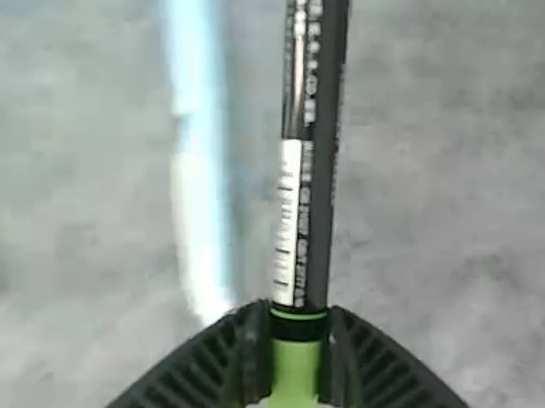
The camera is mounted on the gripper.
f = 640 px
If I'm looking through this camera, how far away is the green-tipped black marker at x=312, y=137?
Roughly 11.6 centimetres
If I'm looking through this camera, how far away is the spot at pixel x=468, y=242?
Roughly 19.8 centimetres
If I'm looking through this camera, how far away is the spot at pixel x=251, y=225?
Roughly 20.1 centimetres
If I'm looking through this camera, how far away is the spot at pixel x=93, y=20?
Roughly 18.9 centimetres
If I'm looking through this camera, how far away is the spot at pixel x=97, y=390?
Roughly 22.0 centimetres
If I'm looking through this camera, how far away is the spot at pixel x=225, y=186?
Roughly 19.9 centimetres
